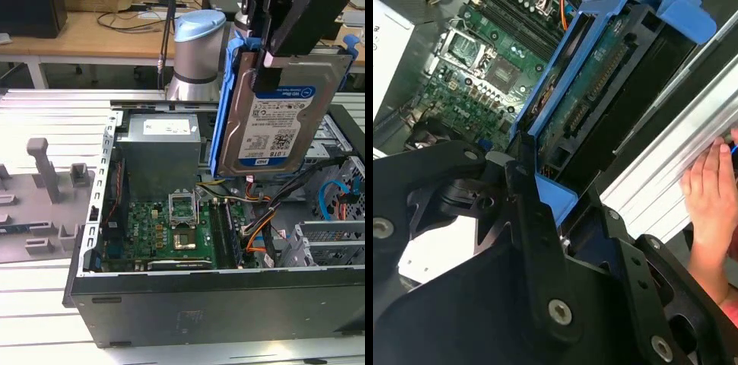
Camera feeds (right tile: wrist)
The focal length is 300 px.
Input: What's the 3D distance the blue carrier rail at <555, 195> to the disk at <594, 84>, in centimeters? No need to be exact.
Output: It's about 5cm.
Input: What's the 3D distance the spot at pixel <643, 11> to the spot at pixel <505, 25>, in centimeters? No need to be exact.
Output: It's about 34cm.
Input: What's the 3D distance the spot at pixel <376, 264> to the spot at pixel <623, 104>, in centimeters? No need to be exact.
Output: It's about 10cm.
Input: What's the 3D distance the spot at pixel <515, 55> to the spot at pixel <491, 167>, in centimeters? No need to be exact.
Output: It's about 35cm.
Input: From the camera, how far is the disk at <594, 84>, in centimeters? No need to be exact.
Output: Approximately 12cm.
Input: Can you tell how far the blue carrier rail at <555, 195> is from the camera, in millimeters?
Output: Its depth is about 118mm.
